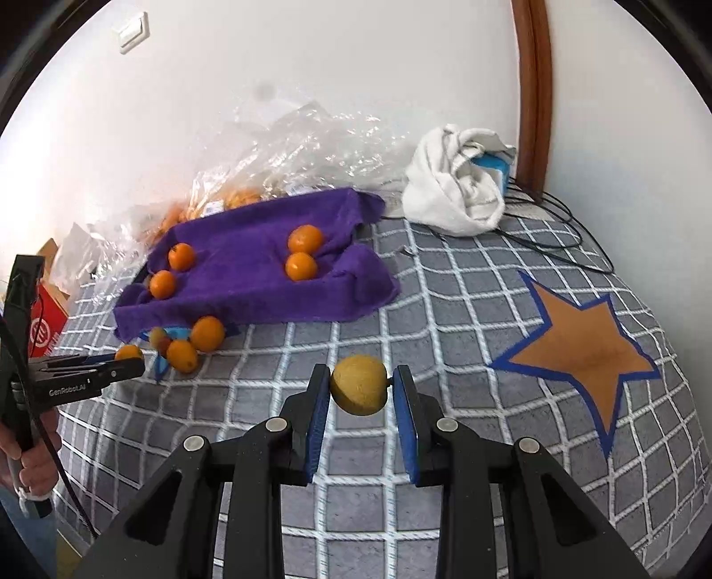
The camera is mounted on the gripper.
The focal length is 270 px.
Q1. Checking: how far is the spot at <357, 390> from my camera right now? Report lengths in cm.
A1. 10.1 centimeters.

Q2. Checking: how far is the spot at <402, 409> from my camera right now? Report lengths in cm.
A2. 9.0 centimeters.

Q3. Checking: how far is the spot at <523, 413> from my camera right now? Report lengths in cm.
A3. 15.6 centimeters.

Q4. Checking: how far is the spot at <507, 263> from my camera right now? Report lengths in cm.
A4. 27.1 centimeters.

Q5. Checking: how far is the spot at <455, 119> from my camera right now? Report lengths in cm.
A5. 43.2 centimeters.

